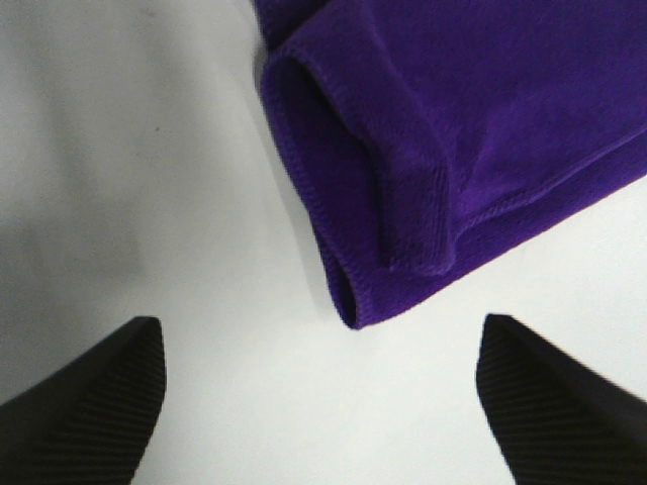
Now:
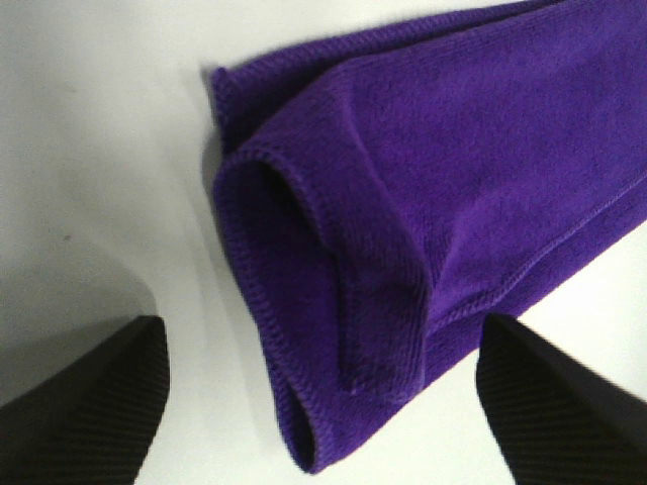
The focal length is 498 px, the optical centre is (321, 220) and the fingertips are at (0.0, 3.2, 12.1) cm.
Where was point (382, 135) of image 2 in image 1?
[411, 40]
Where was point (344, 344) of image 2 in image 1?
[382, 228]
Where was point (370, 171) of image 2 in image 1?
[387, 64]
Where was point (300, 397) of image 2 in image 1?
[342, 263]
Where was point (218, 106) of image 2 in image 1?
[262, 20]
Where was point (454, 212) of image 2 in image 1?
[486, 112]
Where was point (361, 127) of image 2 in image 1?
[384, 30]
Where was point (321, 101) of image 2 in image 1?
[342, 6]
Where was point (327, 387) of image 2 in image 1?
[367, 262]
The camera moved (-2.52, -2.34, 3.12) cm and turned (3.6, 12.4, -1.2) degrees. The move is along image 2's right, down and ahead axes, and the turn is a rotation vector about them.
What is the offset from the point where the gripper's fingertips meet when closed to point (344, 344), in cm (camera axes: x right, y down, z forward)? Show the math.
Same point in image 1: (382, 228)
Lens distortion: small
Without the rotation = (382, 228) rotated by (-3.6, -12.4, 1.2) degrees = (273, 260)
Parallax in y = 260 - 344 = -84 px
Pixels from centre = 260 - 220 = 40 px
Depth = (focal length × move down - pixels from centre × move ahead) / parallax = (498 × (-2.34) - 40 × 3.12) / (-84) = (-1165.32 - 124.8) / (-84) = -1290.12 / (-84) = 15.4 cm
Right of the camera = (x - centre x) × depth / focal length = (344 - 321) × 15.4 / 498 = 0.7 cm
Down from the camera = (y - centre y) × depth / focal length = (344 - 220) × 15.4 / 498 = 3.8 cm
Offset = (right, down, depth) - fingertips = (0.7, 3.8, 15.4) - (0.0, 3.2, 12.1) = (0.7, 0.6, 3.3) cm
Is that point where the fingertips would close? no
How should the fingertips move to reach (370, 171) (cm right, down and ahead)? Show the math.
Same point in image 1: (387, 64)
Lens distortion: small
Without the rotation = (387, 64) rotated by (-3.6, -12.4, 1.2) degrees = (281, 99)
Parallax in x = 281 - 370 = -89 px
Pixels from centre = 281 - 321 = -40 px
Depth = (focal length × move right - pixels from centre × move ahead) / parallax = (498 × (-2.52) - (-40) × 3.12) / (-89) = (-1254.96 - (-124.8)) / (-89) = -1130.16 / (-89) = 12.7 cm
Right of the camera = (x - centre x) × depth / focal length = (370 - 321) × 12.7 / 498 = 1.2 cm
Down from the camera = (y - centre y) × depth / focal length = (171 - 220) × 12.7 / 498 = -1.2 cm
Offset = (right, down, depth) - fingertips = (1.2, -1.2, 12.7) - (0.0, 3.2, 12.1) = (1.2, -4.4, 0.6) cm
Is that point where the fingertips would close? no
